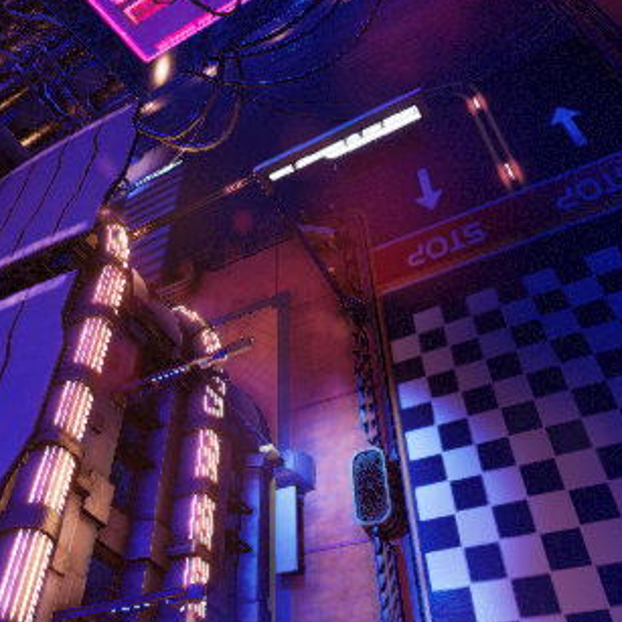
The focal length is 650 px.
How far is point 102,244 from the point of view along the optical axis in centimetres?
1630

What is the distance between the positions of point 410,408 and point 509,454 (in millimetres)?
3306

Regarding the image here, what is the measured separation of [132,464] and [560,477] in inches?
417

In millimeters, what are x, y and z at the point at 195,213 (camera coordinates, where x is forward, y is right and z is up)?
(35760, -6685, 5547)

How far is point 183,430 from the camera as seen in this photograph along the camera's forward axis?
17271 millimetres

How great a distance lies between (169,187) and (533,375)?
1059 inches

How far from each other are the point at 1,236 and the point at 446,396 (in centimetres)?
1425

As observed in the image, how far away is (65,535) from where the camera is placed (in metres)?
12.2

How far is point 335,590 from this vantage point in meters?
18.0

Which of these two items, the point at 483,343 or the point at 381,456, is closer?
the point at 381,456

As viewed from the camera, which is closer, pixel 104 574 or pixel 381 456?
pixel 104 574

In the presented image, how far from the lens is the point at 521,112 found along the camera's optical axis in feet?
91.7

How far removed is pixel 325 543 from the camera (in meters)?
19.0

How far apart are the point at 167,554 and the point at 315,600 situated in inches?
202

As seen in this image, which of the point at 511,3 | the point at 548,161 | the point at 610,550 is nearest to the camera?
the point at 610,550

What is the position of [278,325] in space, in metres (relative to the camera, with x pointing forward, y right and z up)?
(25.90, -1.46, -0.50)

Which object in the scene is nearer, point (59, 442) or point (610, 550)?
point (59, 442)

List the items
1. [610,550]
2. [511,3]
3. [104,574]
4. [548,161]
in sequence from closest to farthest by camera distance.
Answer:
[104,574] < [610,550] < [548,161] < [511,3]

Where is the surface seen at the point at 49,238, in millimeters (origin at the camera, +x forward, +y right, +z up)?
(9395, -4040, 1123)

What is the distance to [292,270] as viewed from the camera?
91.3ft

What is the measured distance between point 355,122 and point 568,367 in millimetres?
8998

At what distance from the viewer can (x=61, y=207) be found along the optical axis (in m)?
9.99

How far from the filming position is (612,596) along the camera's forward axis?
51.0 feet
